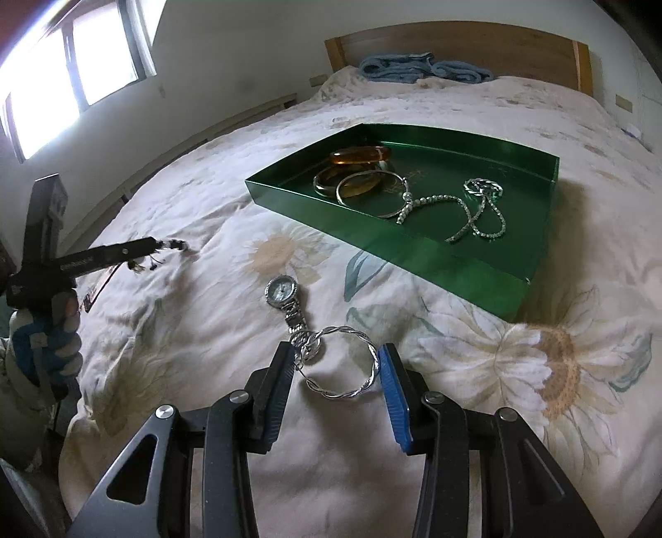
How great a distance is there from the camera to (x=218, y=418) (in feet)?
0.207

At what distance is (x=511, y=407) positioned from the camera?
84 millimetres

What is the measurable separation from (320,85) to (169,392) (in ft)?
7.280

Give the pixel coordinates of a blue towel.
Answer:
[421,68]

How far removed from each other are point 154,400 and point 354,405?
0.454 ft

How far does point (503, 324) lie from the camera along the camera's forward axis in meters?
0.115

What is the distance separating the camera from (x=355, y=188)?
0.787ft

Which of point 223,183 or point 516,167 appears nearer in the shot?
point 516,167

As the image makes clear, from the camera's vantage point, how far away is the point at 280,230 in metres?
0.228

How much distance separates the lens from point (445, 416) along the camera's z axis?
2.59 inches

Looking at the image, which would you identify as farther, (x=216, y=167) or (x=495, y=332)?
(x=216, y=167)

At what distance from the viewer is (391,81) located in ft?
3.410

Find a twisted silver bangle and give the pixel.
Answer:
(355, 360)

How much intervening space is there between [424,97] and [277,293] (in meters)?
0.945

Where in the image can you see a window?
[70, 70]

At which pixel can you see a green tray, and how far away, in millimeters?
[418,252], 141 millimeters

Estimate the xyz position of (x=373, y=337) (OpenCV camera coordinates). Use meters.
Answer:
(0.019, 0.029, 0.133)

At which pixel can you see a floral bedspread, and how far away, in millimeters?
(516, 372), 93 millimeters

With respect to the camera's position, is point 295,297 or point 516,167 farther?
point 516,167

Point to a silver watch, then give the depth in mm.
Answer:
(286,298), 167 mm

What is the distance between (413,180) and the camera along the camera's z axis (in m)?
0.241

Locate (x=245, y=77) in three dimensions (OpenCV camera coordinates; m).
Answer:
(-0.655, -1.474, 1.312)

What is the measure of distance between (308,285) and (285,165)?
0.667 feet
